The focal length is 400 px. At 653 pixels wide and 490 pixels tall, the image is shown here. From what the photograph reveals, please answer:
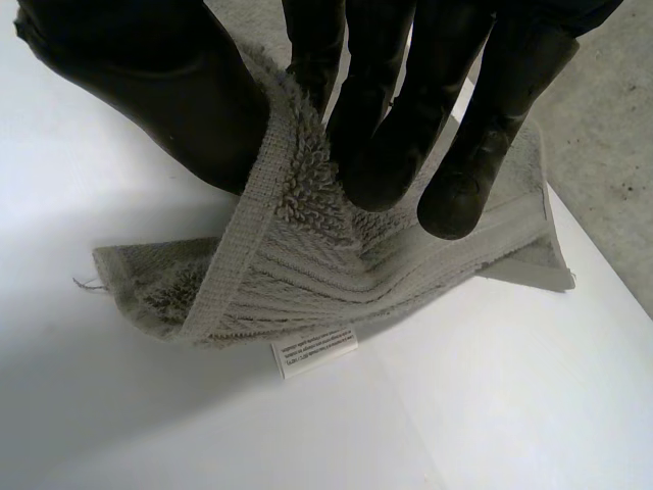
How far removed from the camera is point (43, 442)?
0.362ft

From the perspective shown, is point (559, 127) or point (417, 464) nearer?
point (417, 464)

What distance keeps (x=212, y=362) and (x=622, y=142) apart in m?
0.639

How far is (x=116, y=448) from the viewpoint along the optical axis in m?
0.118

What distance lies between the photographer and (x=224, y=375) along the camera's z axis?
0.477 ft

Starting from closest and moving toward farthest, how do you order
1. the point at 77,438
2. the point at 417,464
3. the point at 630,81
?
the point at 77,438, the point at 417,464, the point at 630,81

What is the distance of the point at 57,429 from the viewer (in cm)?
11.4

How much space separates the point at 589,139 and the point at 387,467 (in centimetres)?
60.0

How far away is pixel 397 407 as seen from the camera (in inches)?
7.22

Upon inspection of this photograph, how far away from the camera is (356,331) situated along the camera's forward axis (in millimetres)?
194

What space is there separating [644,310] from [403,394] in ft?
1.805

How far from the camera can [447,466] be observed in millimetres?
183

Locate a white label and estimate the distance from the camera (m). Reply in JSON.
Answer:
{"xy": [314, 352], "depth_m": 0.172}

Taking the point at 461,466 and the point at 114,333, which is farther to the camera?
the point at 461,466

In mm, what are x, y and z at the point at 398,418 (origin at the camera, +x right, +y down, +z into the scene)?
(34, 80, 181)

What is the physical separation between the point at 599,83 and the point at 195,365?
66.5cm

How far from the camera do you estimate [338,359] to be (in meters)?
0.177

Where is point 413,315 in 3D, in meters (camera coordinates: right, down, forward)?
(0.051, 0.042, 0.226)
